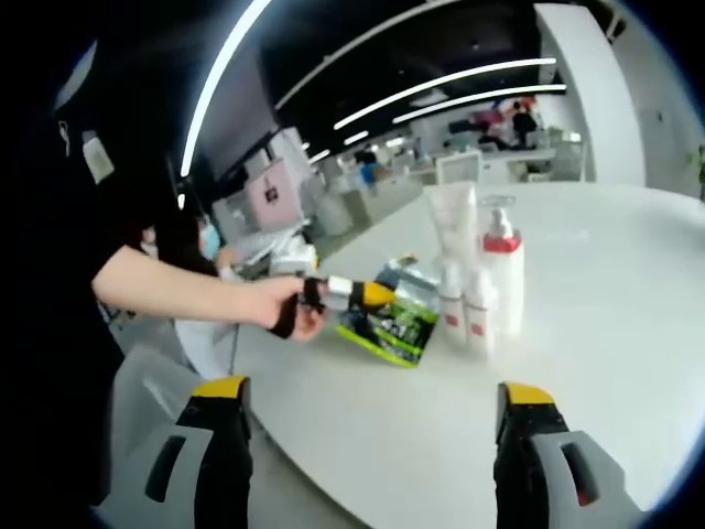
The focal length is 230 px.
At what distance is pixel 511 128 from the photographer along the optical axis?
9.933ft

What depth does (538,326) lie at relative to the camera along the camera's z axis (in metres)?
0.233

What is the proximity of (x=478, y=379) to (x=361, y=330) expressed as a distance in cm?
16.2

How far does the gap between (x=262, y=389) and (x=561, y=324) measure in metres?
0.437

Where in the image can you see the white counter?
(617, 320)

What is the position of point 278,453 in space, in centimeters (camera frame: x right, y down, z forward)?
(-11.1, 22.2, 21.4)

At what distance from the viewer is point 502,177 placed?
1907mm

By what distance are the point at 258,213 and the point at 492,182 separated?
2127 mm

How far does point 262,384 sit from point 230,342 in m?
0.235

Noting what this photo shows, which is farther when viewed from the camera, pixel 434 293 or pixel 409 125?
pixel 409 125

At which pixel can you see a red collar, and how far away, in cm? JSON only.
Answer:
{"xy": [501, 243], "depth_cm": 19.6}

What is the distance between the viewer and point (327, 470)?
0.174 metres

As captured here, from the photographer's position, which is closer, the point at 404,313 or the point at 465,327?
the point at 465,327

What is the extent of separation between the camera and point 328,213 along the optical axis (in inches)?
143.95

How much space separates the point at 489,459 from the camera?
0.134 m

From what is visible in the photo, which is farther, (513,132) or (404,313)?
(513,132)

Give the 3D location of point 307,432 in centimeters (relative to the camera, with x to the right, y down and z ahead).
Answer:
(-7.0, 18.3, 22.4)

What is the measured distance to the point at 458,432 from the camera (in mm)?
171

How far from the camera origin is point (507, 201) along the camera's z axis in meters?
0.189
